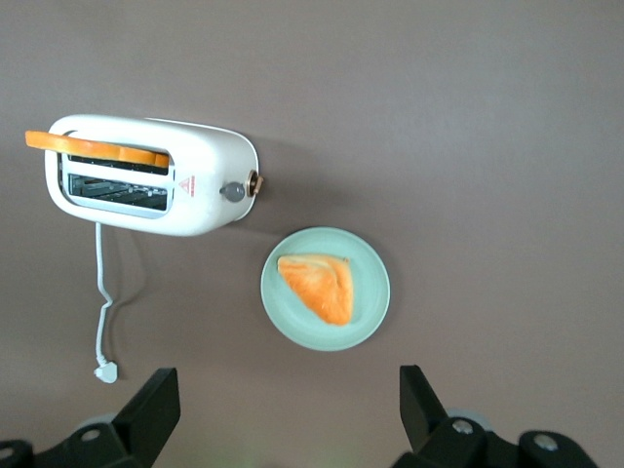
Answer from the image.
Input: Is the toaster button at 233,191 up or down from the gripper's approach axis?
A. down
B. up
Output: B
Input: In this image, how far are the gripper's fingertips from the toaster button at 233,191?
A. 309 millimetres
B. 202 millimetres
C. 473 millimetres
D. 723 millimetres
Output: A
